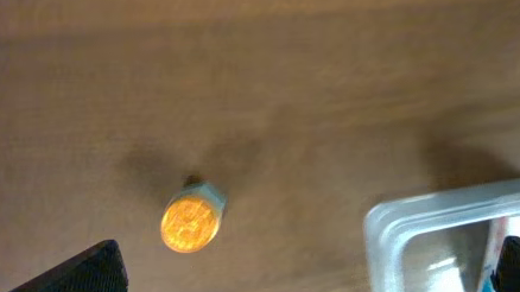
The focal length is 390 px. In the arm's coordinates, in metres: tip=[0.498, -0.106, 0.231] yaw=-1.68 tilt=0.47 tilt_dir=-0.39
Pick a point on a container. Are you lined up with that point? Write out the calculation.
Container: at (425, 229)
Spot straight below the gripper: (274, 158)
Gap right in the image ≈ 0.095 m
Gap up in the image ≈ -0.037 m
Image right, in the arm's axes = (cos(yaw), sin(yaw)) = (cos(-1.68), sin(-1.68)) = (-0.109, -0.994)
Image up, in the arm's axes = (-sin(yaw), cos(yaw)) = (0.994, -0.109)
Move = gap right * image right + gap up * image up = 0.095 * (-0.109, -0.994) + (-0.037) * (0.994, -0.109) = (-0.047, -0.090) m
New position = tip + move = (0.498, -0.106) + (-0.047, -0.090) = (0.451, -0.196) m
Length of the move = sqrt((-0.047)^2 + (-0.090)^2) = 0.102 m
Lined up (within 0.02 m)? 0.102 >= 0.02, so no
